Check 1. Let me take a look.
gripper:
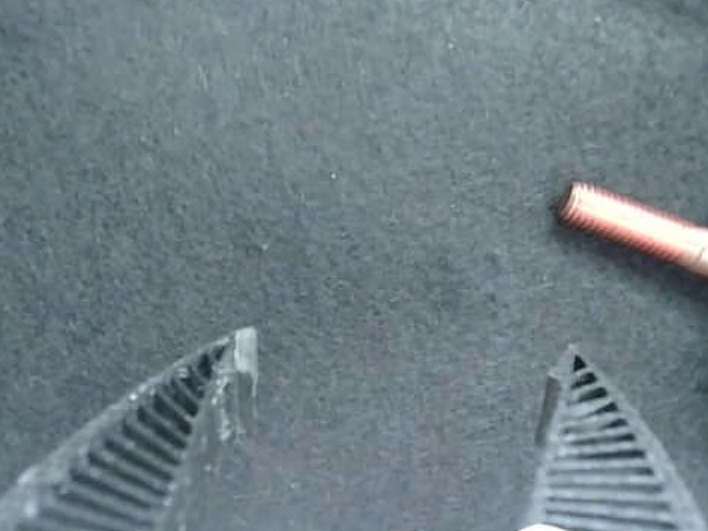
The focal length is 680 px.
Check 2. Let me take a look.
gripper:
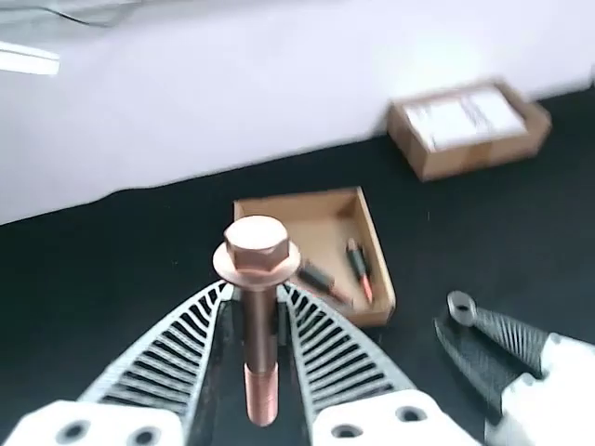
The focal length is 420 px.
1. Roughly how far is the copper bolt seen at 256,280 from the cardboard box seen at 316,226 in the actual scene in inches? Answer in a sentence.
The estimated distance from the cardboard box seen at 316,226 to the copper bolt seen at 256,280 is 16.6 inches.
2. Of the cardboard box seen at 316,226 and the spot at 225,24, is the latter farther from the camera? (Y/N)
N
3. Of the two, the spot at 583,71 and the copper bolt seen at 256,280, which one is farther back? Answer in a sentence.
Depth comparison of the spot at 583,71 and the copper bolt seen at 256,280: the farther is the spot at 583,71.
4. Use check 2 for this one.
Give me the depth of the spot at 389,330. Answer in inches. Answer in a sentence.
The spot at 389,330 appears at a camera distance of 17.3 inches.
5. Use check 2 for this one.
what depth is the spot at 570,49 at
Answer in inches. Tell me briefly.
The spot at 570,49 sits 26.4 inches from the camera.
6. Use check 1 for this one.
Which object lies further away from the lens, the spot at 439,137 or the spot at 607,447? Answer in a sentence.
Between the spot at 439,137 and the spot at 607,447, the one lying at greater depth is the spot at 439,137.
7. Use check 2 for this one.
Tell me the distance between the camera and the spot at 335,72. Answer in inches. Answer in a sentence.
The z-distance from the camera to the spot at 335,72 is 21.4 inches.
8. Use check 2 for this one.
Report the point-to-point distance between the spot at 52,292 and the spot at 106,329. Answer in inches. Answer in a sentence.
Taking depth into account, the spot at 52,292 and the spot at 106,329 are 3.3 inches apart.
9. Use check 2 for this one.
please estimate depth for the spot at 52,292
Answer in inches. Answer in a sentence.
Relative to the camera, the spot at 52,292 sits at a depth of 18.3 inches.
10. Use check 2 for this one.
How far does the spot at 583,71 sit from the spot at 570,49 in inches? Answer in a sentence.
Going straight from the spot at 570,49 to the spot at 583,71 covers 2.9 inches.
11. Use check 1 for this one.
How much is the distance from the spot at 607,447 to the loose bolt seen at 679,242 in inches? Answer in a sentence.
The actual distance between the spot at 607,447 and the loose bolt seen at 679,242 is close to 2.6 inches.
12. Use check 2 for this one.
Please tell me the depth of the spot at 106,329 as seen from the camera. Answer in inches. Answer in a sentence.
The camera is separated from the spot at 106,329 by 17.1 inches.
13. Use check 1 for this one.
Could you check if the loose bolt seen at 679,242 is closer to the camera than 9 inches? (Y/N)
Y
